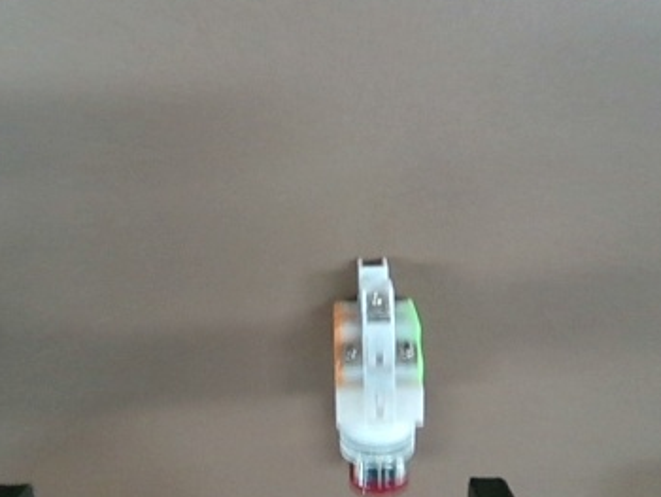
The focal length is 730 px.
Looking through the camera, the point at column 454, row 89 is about 0.25 metres away.
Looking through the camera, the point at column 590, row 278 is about 0.27 metres away.
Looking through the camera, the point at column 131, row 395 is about 0.29 metres away.
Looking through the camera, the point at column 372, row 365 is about 0.25 metres away.
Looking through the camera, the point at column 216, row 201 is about 0.26 metres away.
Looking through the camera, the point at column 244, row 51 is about 0.24 metres away.
